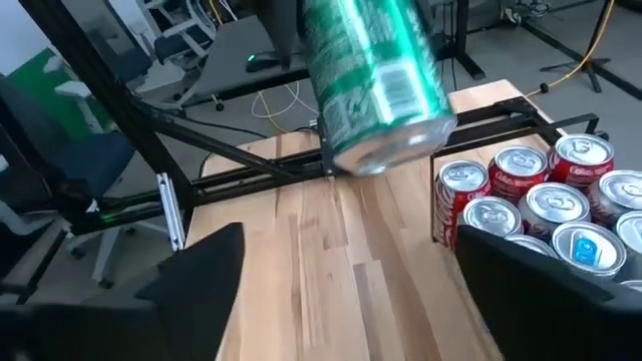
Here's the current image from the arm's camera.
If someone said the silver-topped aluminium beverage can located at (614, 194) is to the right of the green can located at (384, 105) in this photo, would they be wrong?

no

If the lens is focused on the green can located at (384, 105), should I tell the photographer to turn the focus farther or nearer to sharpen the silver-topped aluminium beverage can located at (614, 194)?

farther

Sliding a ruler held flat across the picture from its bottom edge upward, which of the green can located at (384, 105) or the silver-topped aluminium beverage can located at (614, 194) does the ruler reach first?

the silver-topped aluminium beverage can

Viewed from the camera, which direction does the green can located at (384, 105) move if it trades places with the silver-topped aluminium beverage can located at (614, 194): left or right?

right

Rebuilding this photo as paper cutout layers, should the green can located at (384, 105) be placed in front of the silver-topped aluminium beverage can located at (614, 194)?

yes

